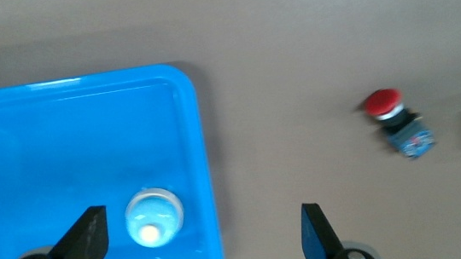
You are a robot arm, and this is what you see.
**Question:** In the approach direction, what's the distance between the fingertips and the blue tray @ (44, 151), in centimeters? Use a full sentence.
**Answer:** Along the tool axis, the blue tray @ (44, 151) sits beyond the tool tip by 20.9 cm.

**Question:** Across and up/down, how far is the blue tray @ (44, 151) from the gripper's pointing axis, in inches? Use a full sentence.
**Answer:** In the tool frame, pointing the fingers straight at the blue tray @ (44, 151) calls for a shift of 7.6 in to the left and 1.3 in down.

